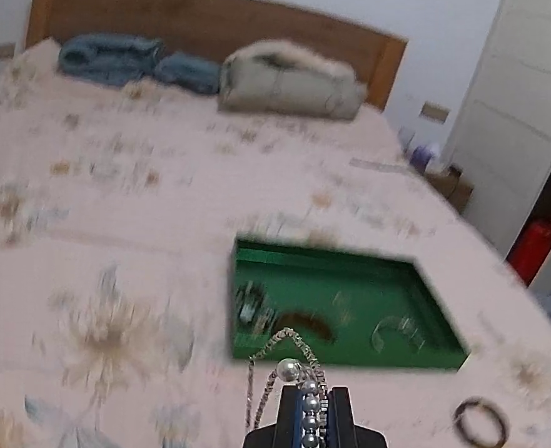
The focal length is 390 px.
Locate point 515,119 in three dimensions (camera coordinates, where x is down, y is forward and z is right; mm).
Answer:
(-544, 1518, 1096)

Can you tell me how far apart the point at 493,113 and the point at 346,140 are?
0.948 m

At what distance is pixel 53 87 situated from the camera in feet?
4.004

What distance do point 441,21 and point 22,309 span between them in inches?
81.68

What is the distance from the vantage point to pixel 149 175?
756mm

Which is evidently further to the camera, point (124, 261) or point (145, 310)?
point (124, 261)

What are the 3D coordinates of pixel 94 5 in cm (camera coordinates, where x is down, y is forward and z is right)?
(-106.6, 146.2, -86.0)

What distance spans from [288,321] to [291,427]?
37.0 centimetres

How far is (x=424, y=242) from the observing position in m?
0.773

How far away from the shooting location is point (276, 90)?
132.2 centimetres

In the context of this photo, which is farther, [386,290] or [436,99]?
[436,99]

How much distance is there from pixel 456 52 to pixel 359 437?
7.105 ft

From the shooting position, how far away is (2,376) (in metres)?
0.289

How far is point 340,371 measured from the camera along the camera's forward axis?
401 mm

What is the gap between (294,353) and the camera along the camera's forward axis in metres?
0.389

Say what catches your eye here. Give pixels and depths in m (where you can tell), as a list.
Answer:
- dark bangle [481, 426]
- floral bedsheet [54, 244]: 0.493 m
- beige jacket [293, 86]: 1.335 m
- green tray [437, 308]: 0.516 m

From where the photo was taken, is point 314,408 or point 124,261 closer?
point 314,408

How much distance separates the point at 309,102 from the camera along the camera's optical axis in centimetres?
135.4
